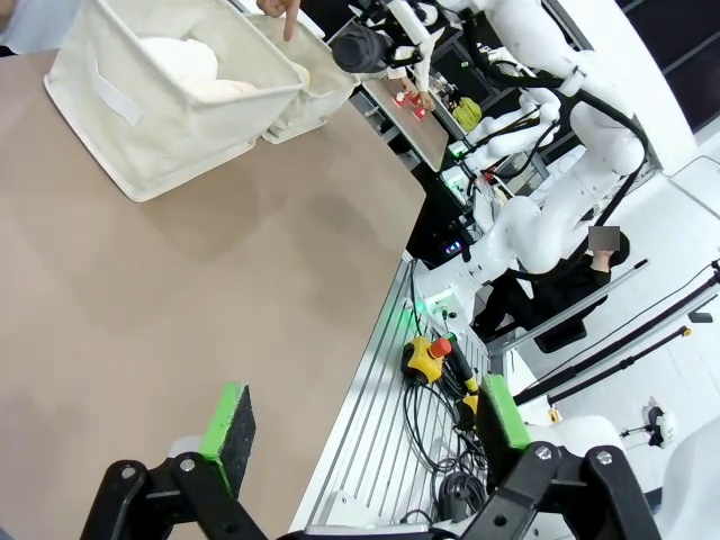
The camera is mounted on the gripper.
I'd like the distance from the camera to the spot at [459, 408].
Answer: Depth: 0.937 m.
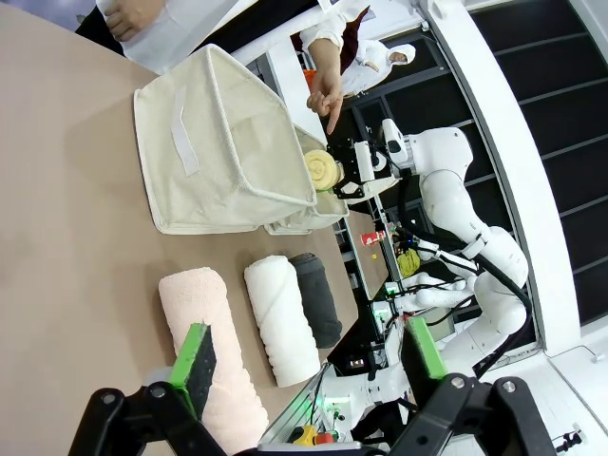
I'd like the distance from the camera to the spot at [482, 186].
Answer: Depth: 3.762 m.
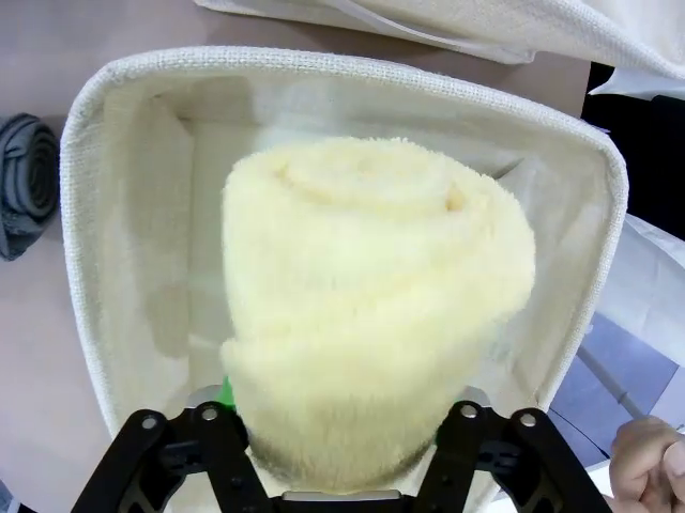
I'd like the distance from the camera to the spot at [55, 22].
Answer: Depth: 0.157 m.
